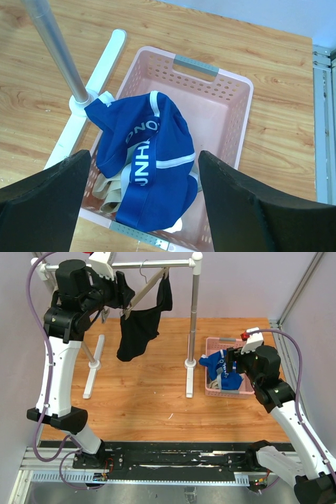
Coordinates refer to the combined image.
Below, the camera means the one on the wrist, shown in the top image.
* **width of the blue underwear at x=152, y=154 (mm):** 134
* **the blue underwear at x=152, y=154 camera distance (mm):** 271
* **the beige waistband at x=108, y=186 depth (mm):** 357
